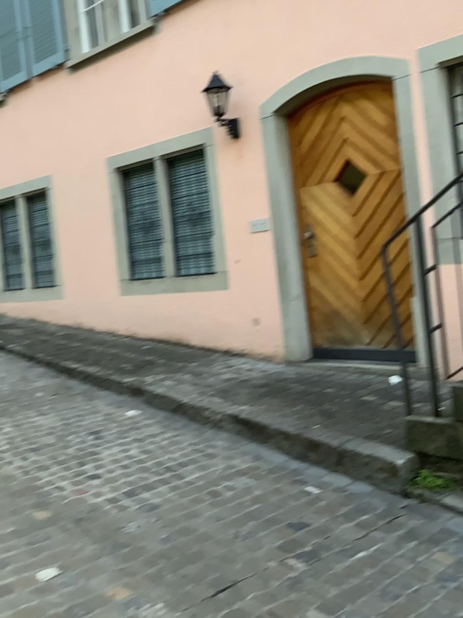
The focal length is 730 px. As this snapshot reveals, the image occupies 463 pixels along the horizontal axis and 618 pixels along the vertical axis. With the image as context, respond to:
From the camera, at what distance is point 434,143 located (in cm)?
472

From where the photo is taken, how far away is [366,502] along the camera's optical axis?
11.8ft

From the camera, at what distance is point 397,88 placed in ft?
16.0

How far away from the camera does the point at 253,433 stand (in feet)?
14.6

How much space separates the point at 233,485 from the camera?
380cm

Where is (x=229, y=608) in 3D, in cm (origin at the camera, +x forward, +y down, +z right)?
(271, 107, -1)

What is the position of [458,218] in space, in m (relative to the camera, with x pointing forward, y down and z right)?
(4.50, -0.56, 1.39)

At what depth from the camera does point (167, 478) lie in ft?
12.8

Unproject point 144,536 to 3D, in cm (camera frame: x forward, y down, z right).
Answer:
(325, 99, -38)

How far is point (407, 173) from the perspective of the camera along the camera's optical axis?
489 centimetres

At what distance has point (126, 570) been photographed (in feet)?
9.71

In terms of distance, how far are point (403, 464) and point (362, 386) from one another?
3.70 ft

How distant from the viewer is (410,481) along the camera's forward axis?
3698mm

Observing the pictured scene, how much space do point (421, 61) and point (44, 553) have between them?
364cm
